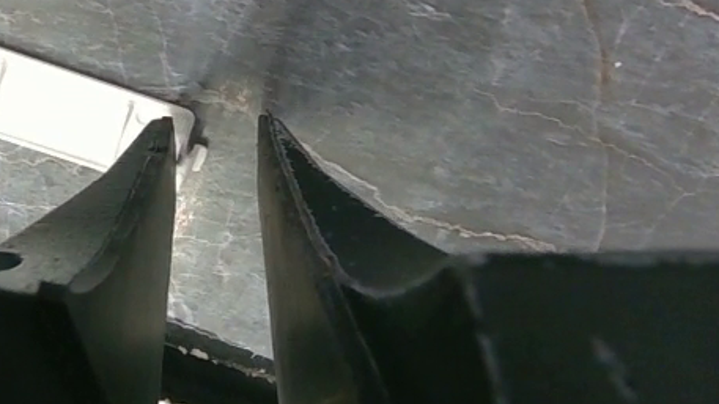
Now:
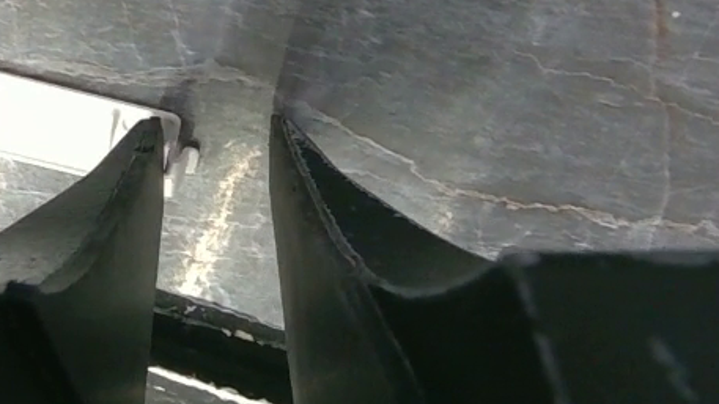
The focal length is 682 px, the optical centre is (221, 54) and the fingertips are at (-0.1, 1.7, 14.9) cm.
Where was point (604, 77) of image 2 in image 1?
[553, 118]
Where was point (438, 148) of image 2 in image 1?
[400, 176]
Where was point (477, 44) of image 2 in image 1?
[442, 81]
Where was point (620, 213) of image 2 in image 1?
[561, 243]
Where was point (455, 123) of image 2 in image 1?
[417, 153]
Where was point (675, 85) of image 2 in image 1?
[614, 128]
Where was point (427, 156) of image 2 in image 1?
[389, 183]
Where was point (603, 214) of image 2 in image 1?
[546, 244]
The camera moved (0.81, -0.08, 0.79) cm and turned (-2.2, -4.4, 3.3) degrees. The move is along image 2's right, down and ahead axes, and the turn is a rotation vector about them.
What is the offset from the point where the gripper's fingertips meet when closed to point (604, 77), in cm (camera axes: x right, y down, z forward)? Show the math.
In image 1: (553, 118)
Lens distortion: small
Corrected for the turn = (553, 118) rotated by (2.2, 4.4, -3.3) degrees = (622, 72)
Disparity in x = 622 − 604 = 18 px
Pixels from centre = 622 − 221 = 401 px
Depth = (focal length × move right − pixels from centre × move ahead) / disparity = (682 × 0.81 − 401 × 0.79) / 18 = (552.42 − 316.79) / 18 = 235.63 / 18 = 13.1 cm
Right of the camera = (x − centre x) × depth / focal length = (604 − 221) × 13.1 / 682 = 7.4 cm
Down from the camera = (y − centre y) × depth / focal length = (77 − 54) × 13.1 / 682 = 0.4 cm
Offset = (right, down, depth) − fingertips = (7.4, 0.4, 13.1) − (-0.1, 1.7, 14.9) = (7.5, -1.3, -1.8) cm
Between the fingers? no
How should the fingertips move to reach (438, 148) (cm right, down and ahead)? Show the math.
In image 1: (400, 176)
Lens distortion: small
Corrected for the turn = (400, 176) rotated by (2.2, 4.4, -3.3) degrees = (462, 140)
Disparity in x = 462 − 438 = 24 px
Pixels from centre = 462 − 221 = 241 px
Depth = (focal length × move right − pixels from centre × move ahead) / disparity = (682 × 0.81 − 241 × 0.79) / 24 = (552.42 − 190.39) / 24 = 362.03 / 24 = 15.1 cm
Right of the camera = (x − centre x) × depth / focal length = (438 − 221) × 15.1 / 682 = 4.8 cm
Down from the camera = (y − centre y) × depth / focal length = (148 − 54) × 15.1 / 682 = 2.1 cm
Offset = (right, down, depth) − fingertips = (4.8, 2.1, 15.1) − (-0.1, 1.7, 14.9) = (4.9, 0.4, 0.2) cm
Between the fingers? maybe
